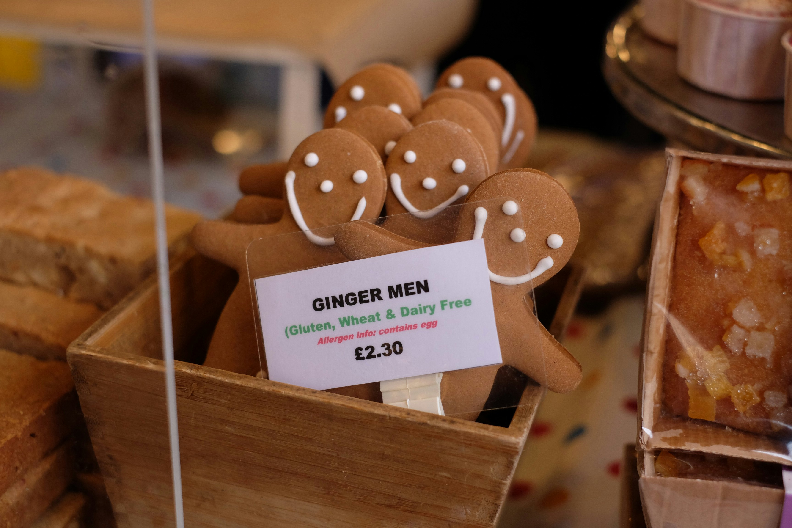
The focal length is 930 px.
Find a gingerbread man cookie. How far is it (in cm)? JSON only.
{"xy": [313, 211], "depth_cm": 37.4}
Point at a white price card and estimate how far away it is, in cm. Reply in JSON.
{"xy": [381, 317], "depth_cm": 35.3}
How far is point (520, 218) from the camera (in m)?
0.35
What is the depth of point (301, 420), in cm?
34.1
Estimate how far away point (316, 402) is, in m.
0.34
